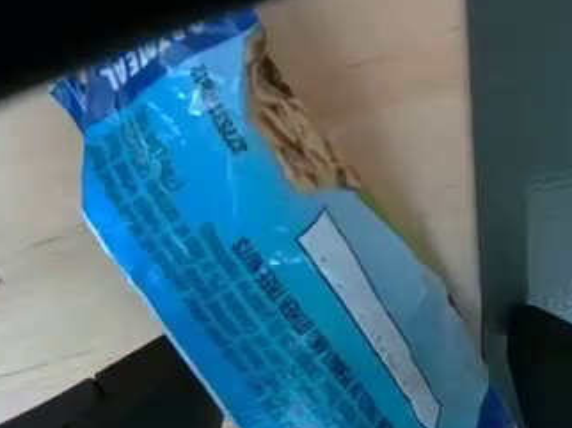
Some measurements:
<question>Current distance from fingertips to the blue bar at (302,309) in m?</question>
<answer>0.04 m</answer>
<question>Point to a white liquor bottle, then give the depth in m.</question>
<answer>This photo doesn't show any white liquor bottle.</answer>
